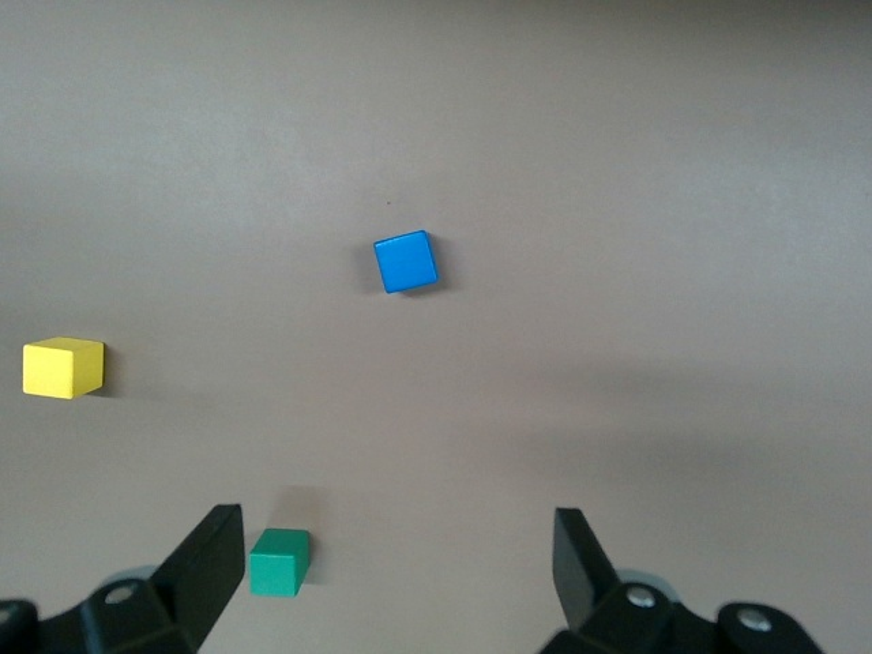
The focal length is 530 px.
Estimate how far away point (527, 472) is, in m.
0.574
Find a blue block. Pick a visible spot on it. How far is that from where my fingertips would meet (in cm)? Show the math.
Where the fingertips would meet: pixel (404, 521), depth: about 16.4 cm
Blue block: pixel (406, 262), depth: about 48.9 cm
Forward = object depth - fingertip depth = 48.9 - 16.4 = 32.5 cm
Right of the fingertips: about -2.0 cm
Down from the fingertips: about -12.2 cm
Total distance = sqrt(forward^2 + right^2 + down^2) = sqrt(32.5^2 + (-2.0)^2 + (-12.2)^2) = 34.8 cm
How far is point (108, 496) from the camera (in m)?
0.590
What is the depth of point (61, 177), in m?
0.533
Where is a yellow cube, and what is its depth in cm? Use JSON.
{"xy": [61, 367], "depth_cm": 51.0}
